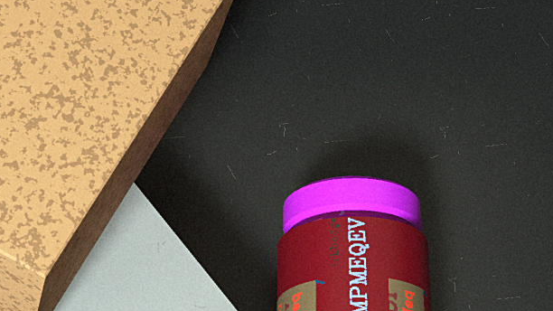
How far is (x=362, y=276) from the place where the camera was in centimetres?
51.1

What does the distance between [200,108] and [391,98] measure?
3.57 inches

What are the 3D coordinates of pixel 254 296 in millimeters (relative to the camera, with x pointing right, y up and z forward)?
(-10, -62, 572)

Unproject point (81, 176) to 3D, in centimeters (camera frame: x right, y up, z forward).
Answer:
(-6.5, -0.7, 43.5)

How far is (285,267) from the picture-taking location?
1.745ft

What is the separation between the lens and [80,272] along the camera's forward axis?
0.52m

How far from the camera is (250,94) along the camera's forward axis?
2.022 ft

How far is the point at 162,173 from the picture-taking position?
1.956 feet

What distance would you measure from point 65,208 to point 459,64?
0.26 m

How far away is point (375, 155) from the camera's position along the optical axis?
0.60m

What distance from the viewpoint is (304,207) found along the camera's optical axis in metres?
0.54

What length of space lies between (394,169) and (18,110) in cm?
21.7

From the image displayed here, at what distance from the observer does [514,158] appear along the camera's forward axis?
60.7cm

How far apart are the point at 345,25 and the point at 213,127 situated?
85 mm

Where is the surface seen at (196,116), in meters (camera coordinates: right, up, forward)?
(-0.037, 0.018, 0.610)

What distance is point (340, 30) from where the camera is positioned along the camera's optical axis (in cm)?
63.4
